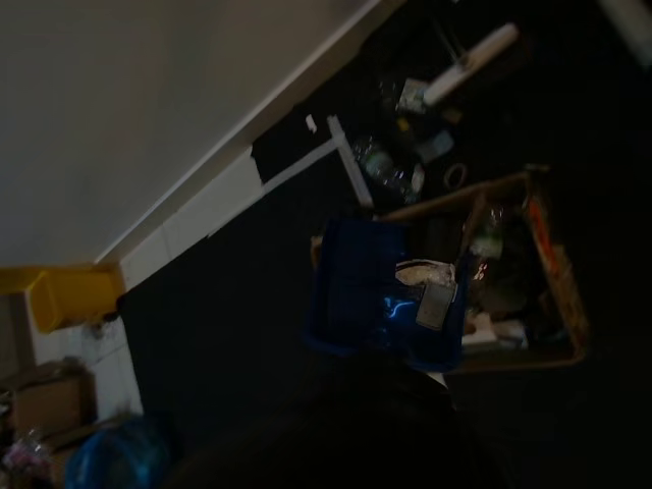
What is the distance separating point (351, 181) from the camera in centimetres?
106.4

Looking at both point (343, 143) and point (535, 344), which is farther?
point (343, 143)

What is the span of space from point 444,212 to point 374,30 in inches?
19.93

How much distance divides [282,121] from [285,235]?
33.7cm

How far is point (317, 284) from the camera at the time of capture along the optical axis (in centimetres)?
75.7

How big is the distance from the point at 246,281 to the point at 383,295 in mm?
757

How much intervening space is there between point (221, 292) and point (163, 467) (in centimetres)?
62.0

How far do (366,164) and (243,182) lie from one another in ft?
1.769

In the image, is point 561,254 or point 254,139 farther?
point 254,139

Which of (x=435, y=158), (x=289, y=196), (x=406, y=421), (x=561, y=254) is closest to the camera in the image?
(x=406, y=421)

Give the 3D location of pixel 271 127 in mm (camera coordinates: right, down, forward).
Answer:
(-175, -346, 1244)

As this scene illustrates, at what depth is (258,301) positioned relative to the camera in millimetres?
1405

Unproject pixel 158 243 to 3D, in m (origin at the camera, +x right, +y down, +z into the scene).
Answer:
(-0.748, 0.005, 1.800)

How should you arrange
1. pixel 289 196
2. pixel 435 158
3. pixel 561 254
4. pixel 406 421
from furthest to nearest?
1. pixel 289 196
2. pixel 435 158
3. pixel 561 254
4. pixel 406 421

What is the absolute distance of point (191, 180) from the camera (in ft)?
5.098

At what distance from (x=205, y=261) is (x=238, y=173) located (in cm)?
38.9

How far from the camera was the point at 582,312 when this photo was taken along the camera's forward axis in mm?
710

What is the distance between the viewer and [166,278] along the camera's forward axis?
5.813 feet

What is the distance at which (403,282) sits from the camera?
755 mm

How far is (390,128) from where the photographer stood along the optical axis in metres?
0.967

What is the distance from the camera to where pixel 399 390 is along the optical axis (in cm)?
18.7

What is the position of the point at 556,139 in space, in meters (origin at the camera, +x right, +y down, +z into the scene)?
(0.417, -0.191, 0.757)

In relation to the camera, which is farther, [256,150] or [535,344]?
[256,150]
